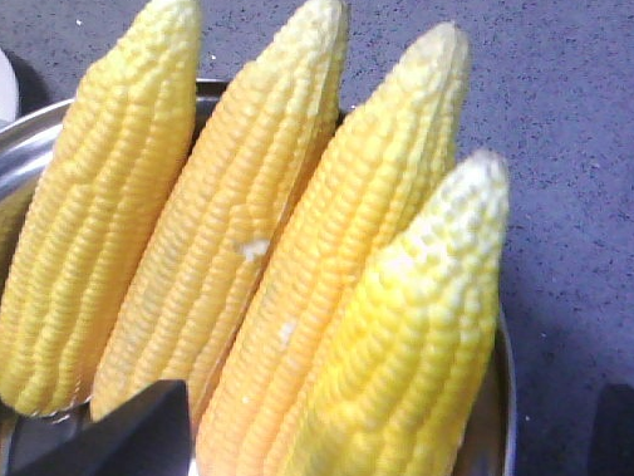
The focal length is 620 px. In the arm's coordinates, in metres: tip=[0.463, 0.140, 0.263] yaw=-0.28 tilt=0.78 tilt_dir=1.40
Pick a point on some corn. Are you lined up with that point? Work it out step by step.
Corn: at (122, 147)
Spot straight below the gripper: (411, 458)
Error right in the image ≈ -0.099 m
Error up in the image ≈ 0.102 m
Image right, in the arm's axes = (cos(yaw), sin(yaw)) = (cos(-0.28), sin(-0.28)) = (0.961, -0.276)
Image up, in the arm's axes = (-sin(yaw), cos(yaw)) = (0.276, 0.961)
Move = error right · image right + error up · image up = -0.099 · (0.961, -0.276) + 0.102 · (0.276, 0.961) = (-0.067, 0.125) m
Goal = tip + move = (0.463, 0.140) + (-0.067, 0.125) = (0.396, 0.265) m
Length of the move = √((-0.067)² + 0.125²) = 0.142 m
Lined up (within 0.02 m)? 0.142 ≥ 0.02, so no
